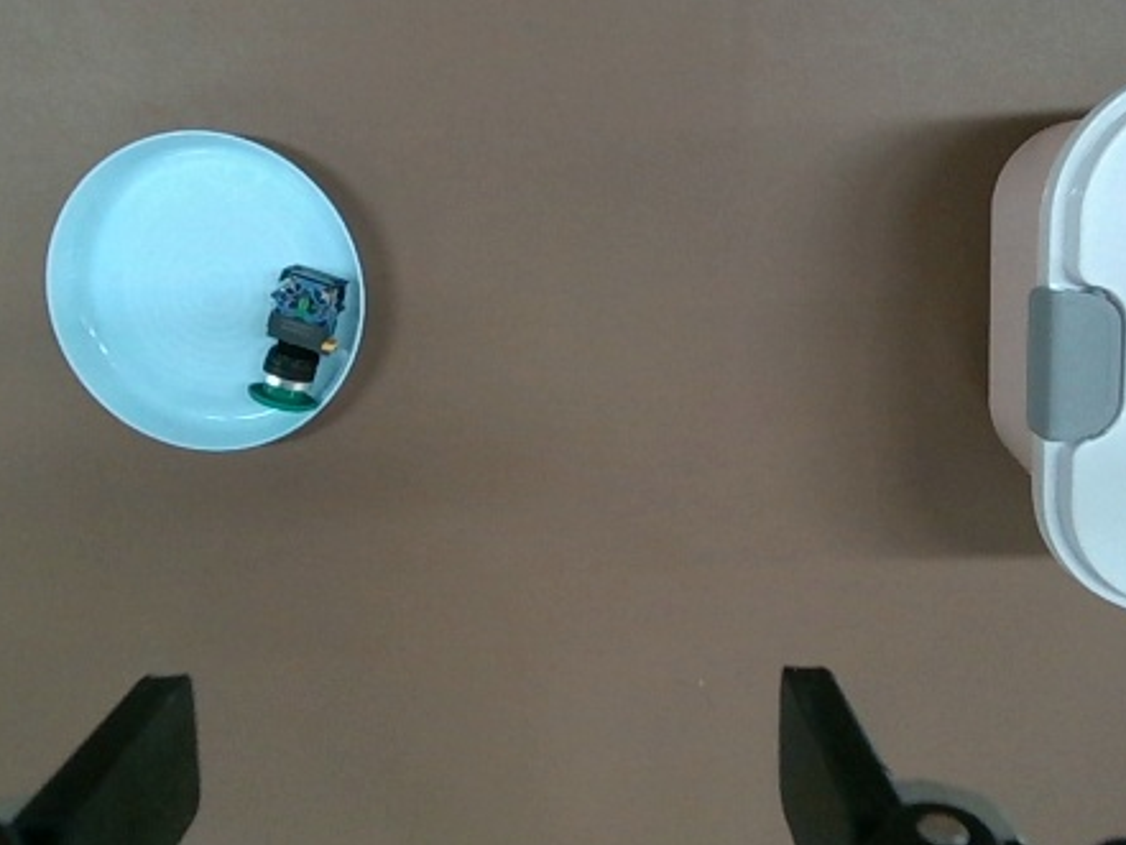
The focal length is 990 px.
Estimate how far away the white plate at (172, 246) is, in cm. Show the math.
True size ≈ 18.1 cm
Edge pixels: (97, 398), (312, 184)
Apparent size = √((312 - 97)² + (398 - 184)²) = 303 px
Depth = focal length · true size / apparent size = 990 · 18.1 / 303 = 59.1 cm
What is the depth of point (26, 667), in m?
0.626
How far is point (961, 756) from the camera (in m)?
0.604
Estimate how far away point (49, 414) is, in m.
0.593
